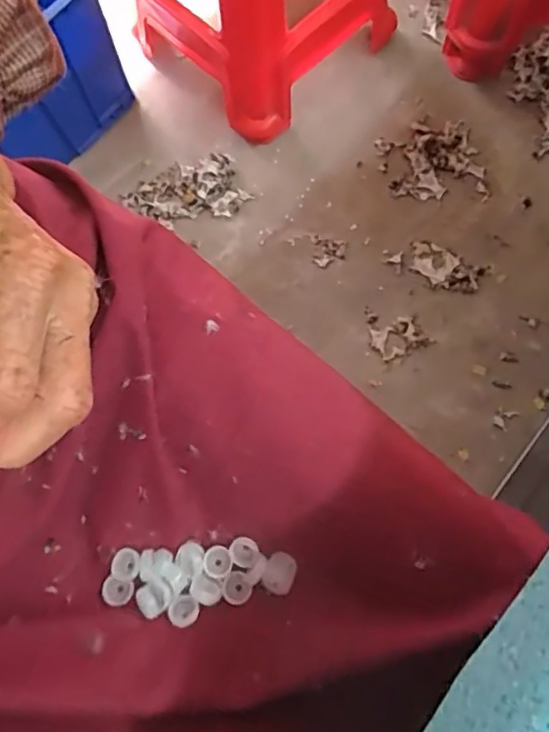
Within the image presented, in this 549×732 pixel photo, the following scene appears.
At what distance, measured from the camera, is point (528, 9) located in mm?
1005

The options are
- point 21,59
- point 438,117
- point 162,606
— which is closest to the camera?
point 21,59

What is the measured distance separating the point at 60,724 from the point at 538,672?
0.22 meters

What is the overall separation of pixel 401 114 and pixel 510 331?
0.44 metres

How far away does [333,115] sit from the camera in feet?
3.61

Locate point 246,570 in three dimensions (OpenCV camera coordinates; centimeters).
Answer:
(-1.6, 11.2, 35.8)

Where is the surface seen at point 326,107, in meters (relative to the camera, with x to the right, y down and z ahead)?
(0.098, -0.496, 1.104)

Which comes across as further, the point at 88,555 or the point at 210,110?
the point at 210,110

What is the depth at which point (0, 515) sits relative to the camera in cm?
33.2

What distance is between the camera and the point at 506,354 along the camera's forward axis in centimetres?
98.6

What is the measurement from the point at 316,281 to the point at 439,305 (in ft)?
0.69

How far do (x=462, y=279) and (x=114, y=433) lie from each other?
805 mm

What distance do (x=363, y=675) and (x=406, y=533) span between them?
7.1 cm

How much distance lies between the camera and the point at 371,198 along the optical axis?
3.519ft

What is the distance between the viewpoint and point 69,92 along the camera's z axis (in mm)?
974

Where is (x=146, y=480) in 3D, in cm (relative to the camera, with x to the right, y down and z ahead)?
(-7.2, 6.2, 35.1)

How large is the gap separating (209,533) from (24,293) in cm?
20.4

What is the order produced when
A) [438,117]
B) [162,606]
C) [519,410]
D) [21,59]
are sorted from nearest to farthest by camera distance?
[21,59], [162,606], [519,410], [438,117]

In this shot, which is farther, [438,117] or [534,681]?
[438,117]

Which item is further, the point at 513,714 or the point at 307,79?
the point at 307,79

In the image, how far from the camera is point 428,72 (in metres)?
1.14

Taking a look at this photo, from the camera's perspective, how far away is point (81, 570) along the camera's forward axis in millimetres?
361

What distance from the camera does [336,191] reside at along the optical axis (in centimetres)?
106.8
